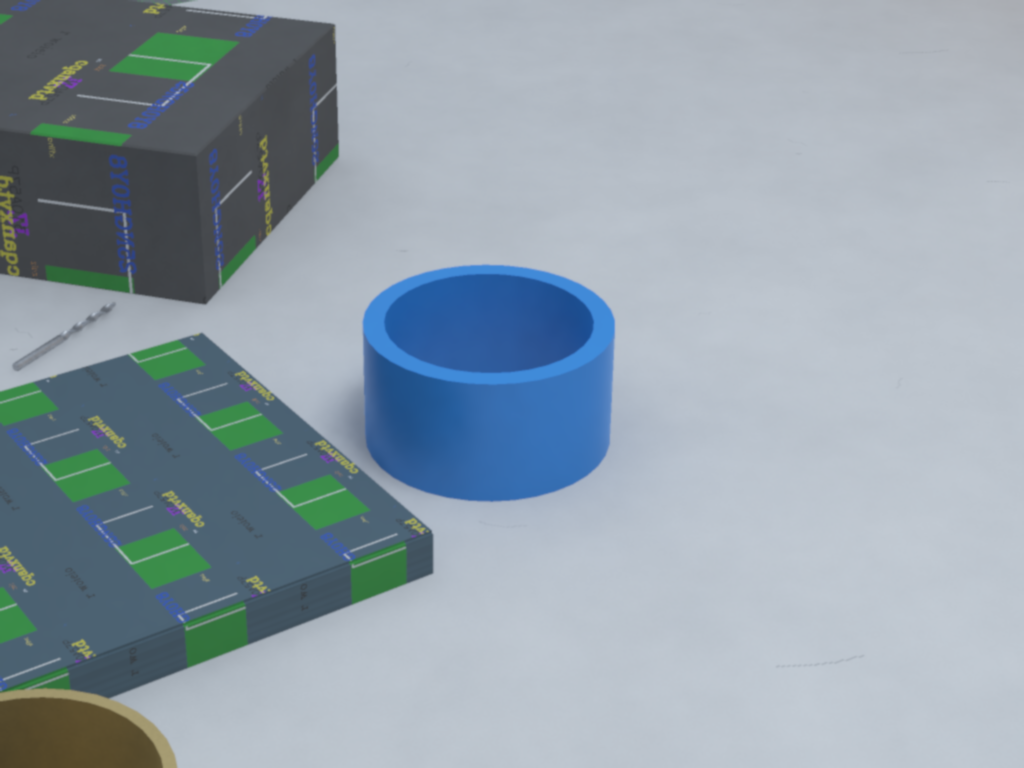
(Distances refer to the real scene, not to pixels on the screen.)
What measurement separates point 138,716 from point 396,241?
1.520 ft

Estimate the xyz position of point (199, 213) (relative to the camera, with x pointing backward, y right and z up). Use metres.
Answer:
(-0.804, -0.127, 0.069)

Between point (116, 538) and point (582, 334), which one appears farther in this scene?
point (582, 334)

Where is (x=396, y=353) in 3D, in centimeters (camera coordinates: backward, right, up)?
(-69.4, -4.1, 1.1)

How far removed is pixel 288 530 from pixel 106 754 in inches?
8.15

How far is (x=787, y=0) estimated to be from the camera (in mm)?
1172

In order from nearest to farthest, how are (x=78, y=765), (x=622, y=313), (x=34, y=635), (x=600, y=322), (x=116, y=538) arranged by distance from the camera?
1. (x=78, y=765)
2. (x=34, y=635)
3. (x=116, y=538)
4. (x=600, y=322)
5. (x=622, y=313)

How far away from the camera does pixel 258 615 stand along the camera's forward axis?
2.046 ft

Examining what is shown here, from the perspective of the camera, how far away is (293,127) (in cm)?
89.3

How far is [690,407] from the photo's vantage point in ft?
2.491

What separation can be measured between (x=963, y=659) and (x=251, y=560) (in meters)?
0.229

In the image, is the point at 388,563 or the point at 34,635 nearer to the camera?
the point at 34,635

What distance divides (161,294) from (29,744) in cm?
39.7

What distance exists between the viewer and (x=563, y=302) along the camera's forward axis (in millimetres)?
741

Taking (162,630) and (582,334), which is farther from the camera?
(582,334)

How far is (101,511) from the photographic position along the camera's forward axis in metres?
0.661

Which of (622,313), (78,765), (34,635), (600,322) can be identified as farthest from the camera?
(622,313)

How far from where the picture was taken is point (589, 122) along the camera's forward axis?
1004 mm

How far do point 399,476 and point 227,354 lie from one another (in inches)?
3.67

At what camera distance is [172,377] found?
73.9 cm

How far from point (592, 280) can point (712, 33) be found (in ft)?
1.051

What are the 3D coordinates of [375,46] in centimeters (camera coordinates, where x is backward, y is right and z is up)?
(-109.4, -7.6, 18.7)

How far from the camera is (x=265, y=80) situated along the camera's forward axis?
2.826 ft
